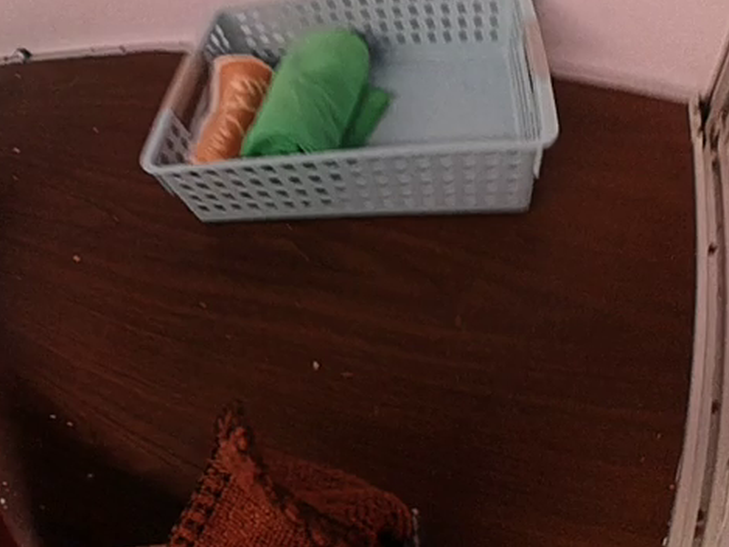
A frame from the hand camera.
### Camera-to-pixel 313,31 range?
~429 mm

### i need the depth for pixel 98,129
~536 mm

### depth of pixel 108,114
~547 mm

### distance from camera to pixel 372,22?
~455 mm

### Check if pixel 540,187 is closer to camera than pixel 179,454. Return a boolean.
false

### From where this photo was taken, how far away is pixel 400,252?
~383 mm

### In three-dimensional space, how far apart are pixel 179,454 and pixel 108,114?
~411 mm

